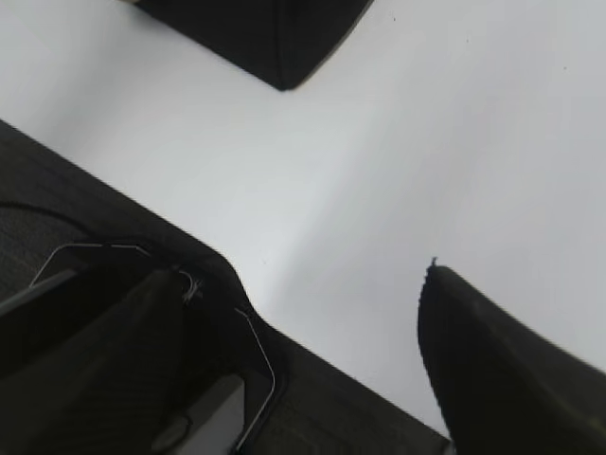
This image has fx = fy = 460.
Prompt: Which of the two, the spot at (x=389, y=300) or the spot at (x=16, y=245), is further from the camera?
Response: spot at (x=16, y=245)

Prompt: Find the bag. Give the pixel, then the depth in centimeters.
Response: (x=270, y=39), 29.2 centimeters

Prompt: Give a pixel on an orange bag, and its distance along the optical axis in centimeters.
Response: not in the image

Prompt: Could you check which is nearer to the camera, the spot at (x=589, y=386) or the spot at (x=208, y=394)?
Response: spot at (x=589, y=386)

